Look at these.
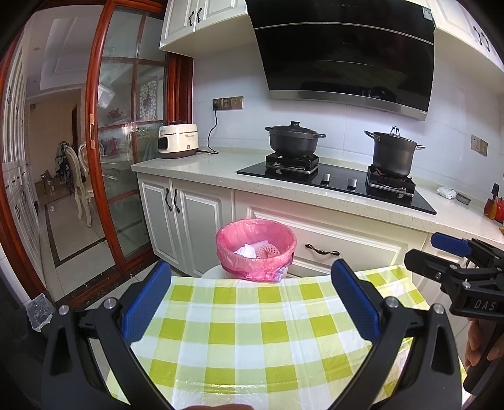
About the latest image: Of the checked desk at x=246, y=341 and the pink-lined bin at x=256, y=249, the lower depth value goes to the checked desk.
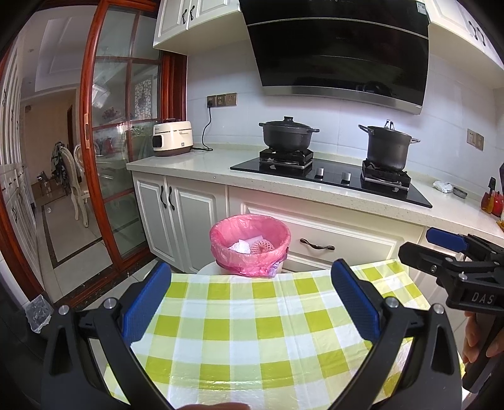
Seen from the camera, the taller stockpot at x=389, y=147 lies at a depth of 58.4 cm.
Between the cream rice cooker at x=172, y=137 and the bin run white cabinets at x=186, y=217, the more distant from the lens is the cream rice cooker.
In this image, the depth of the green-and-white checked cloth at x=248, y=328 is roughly 35.8 cm.
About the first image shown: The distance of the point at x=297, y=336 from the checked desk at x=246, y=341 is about 10.8 cm.
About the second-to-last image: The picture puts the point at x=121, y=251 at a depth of 118.8 cm.
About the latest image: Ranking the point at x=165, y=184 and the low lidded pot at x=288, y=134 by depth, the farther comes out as the point at x=165, y=184.
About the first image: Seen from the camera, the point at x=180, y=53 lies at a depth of 108.3 cm.
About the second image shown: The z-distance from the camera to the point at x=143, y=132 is 124.6 cm.
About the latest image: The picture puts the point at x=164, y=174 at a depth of 86.9 cm.
